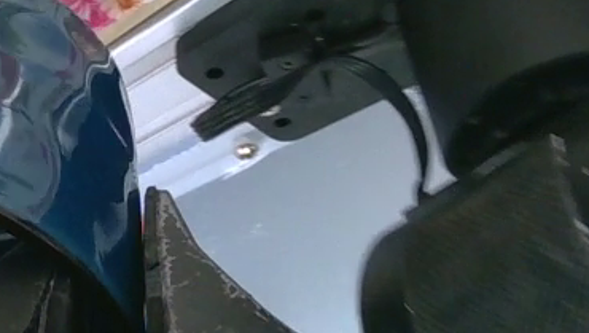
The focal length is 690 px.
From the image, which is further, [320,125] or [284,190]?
[284,190]

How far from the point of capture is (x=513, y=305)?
12.6 cm

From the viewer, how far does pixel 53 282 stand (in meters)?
0.089

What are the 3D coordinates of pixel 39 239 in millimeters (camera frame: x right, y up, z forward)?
(-37, -11, 96)

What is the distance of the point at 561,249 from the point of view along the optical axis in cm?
12.0

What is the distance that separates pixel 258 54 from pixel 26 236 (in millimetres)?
149

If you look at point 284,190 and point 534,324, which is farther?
point 284,190

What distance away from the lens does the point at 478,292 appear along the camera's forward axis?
131mm

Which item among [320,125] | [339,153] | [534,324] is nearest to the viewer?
[534,324]

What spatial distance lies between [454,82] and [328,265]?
226 mm

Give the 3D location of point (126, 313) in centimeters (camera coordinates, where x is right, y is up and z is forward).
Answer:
(-2.6, -2.3, 10.7)

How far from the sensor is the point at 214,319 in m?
0.080

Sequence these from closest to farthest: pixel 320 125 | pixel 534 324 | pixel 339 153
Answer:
1. pixel 534 324
2. pixel 320 125
3. pixel 339 153

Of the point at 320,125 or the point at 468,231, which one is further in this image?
the point at 320,125

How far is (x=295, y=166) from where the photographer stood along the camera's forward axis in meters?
0.309

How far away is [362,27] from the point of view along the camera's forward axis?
0.230m

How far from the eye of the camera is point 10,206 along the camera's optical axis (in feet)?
0.309

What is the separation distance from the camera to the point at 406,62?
249 millimetres

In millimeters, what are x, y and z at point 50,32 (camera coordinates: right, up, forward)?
(-49, 27, 131)

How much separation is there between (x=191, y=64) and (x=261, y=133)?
53 millimetres

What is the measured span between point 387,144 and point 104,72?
17.8cm

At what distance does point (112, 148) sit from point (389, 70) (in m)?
0.144

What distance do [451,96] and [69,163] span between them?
10.4cm
